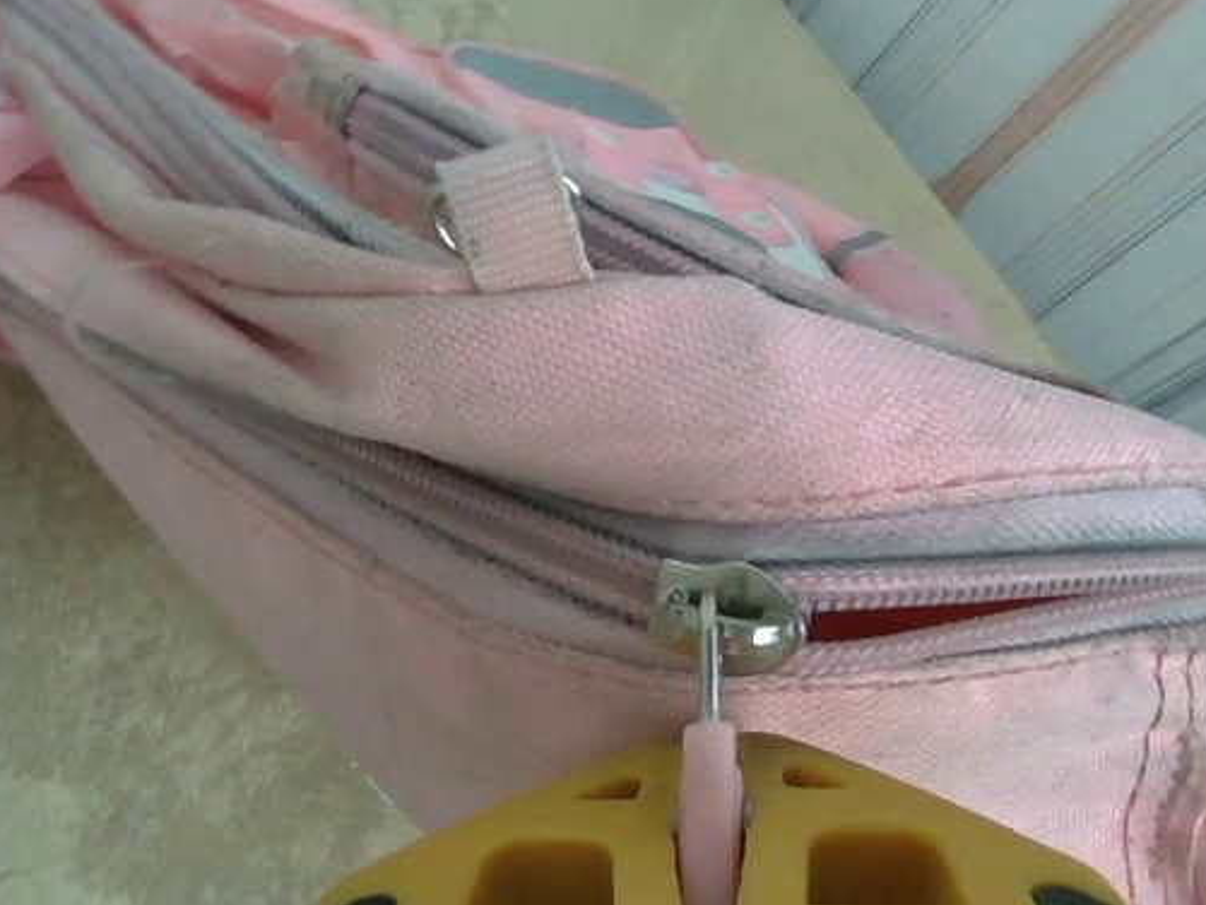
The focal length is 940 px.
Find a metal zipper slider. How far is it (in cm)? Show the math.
Location: (718, 612)
Opposite edges: (674, 561), (761, 673)
Size in pixels = sqrt((761 - 674)^2 + (673 - 561)^2) = 142 px
Physical size ≈ 1.3 cm
Distance from the camera = focal length * physical size / size in pixels = 940 * 1.3 / 142 = 8.6 cm
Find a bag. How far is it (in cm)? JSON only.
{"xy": [424, 335], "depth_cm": 8.8}
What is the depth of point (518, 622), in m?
0.095
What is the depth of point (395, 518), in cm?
9.9
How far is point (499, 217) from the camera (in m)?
0.089
